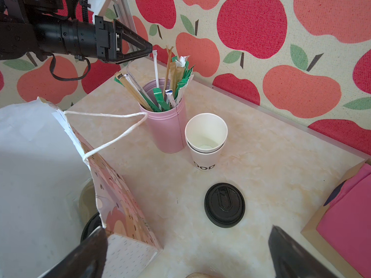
Input: Left/right offset of the loose black lid at (224, 205) with respect to the end effector? Reply in plain English.
Output: 83 millimeters right to line up with the loose black lid at (224, 205).
Input: How far must the end effector move forward until its tips are level with the loose black lid at (224, 205)? Reply in plain English.
Output: Looks like 201 millimeters.
Input: What distance lies between the patterned paper bag at (11, 166) and the tips of the gripper? Reply in plain English.
Output: The gap is 299 millimeters.
